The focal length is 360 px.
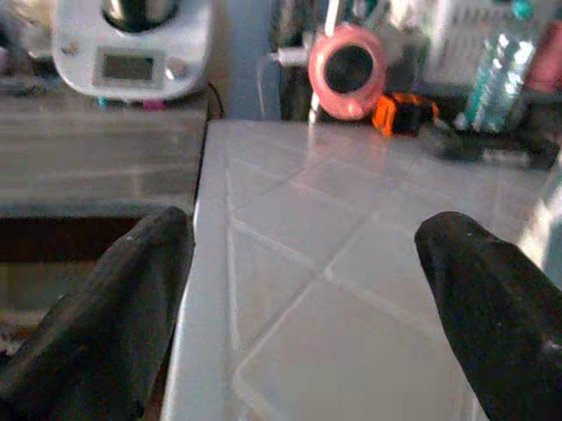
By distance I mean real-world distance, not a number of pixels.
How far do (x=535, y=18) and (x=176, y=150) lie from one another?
629mm

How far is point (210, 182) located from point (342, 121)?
35.7cm

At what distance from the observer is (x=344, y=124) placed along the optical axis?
2.135 ft

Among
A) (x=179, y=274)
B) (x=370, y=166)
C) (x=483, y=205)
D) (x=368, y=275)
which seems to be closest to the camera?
(x=179, y=274)

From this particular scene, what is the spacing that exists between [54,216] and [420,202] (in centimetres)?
35.9

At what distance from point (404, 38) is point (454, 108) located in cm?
16.8

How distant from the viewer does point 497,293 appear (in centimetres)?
6.7

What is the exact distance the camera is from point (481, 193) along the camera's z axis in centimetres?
40.5

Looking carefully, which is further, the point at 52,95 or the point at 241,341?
the point at 52,95

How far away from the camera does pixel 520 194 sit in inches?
16.28

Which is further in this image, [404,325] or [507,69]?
[507,69]

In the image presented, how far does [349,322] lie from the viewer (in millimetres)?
208

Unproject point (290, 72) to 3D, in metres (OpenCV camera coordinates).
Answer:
(0.026, -0.316, 0.833)

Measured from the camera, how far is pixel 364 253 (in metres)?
0.275

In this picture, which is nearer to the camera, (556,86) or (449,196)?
(449,196)

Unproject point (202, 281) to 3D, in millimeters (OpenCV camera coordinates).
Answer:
(-51, 50, 233)

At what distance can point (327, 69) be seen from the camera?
579 mm

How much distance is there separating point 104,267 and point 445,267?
77mm

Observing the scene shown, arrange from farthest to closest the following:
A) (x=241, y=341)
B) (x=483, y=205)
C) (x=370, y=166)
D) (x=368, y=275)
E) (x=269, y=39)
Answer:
(x=269, y=39), (x=370, y=166), (x=483, y=205), (x=368, y=275), (x=241, y=341)

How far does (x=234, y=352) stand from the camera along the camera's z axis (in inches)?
7.24

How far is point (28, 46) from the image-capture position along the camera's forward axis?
774 millimetres

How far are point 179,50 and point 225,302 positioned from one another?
577 mm

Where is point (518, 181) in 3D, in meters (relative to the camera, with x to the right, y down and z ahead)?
(0.308, -0.032, 0.452)
